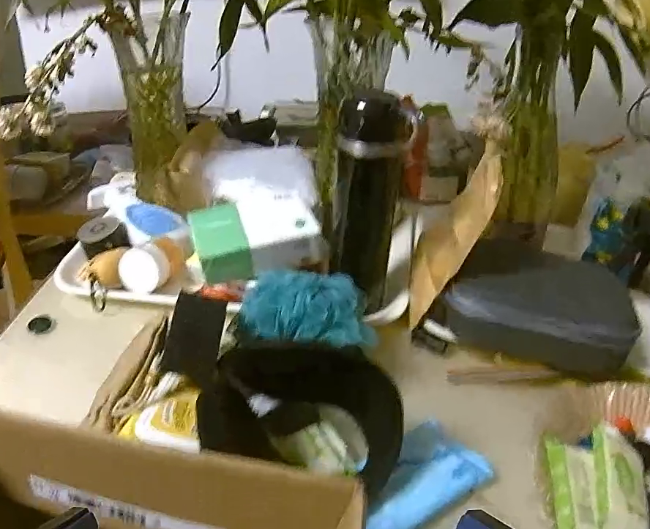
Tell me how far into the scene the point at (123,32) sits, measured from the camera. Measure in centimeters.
59cm.

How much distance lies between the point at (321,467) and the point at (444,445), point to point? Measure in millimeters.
110mm.

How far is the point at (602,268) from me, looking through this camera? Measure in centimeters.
58cm.

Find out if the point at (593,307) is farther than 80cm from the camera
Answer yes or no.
No.

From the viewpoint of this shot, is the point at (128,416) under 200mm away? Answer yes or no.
No.

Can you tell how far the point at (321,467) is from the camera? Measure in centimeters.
40cm.

